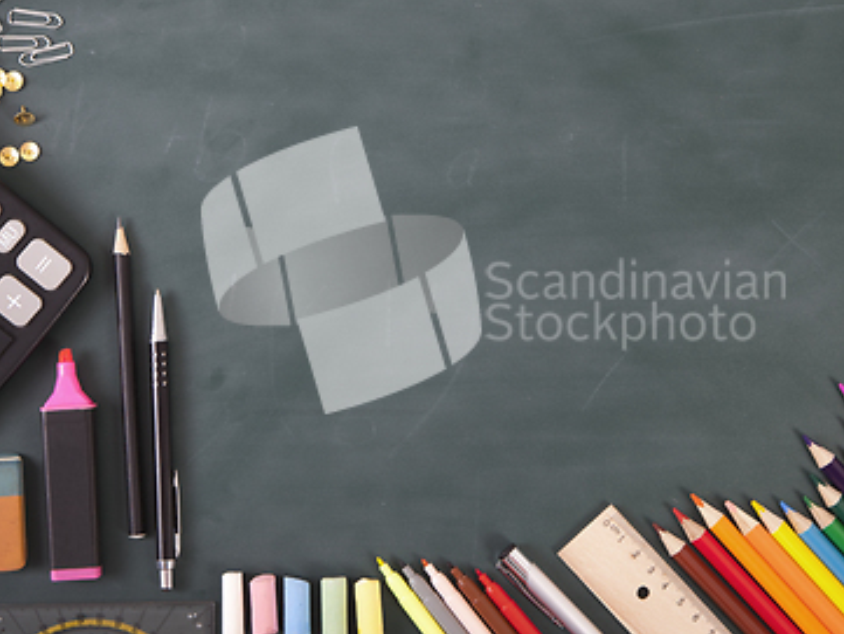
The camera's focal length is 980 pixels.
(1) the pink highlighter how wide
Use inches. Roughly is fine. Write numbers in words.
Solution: One inch
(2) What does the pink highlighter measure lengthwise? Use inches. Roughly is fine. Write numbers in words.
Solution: Four inches
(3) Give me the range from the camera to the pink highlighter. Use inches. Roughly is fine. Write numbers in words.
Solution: Nineteen inches
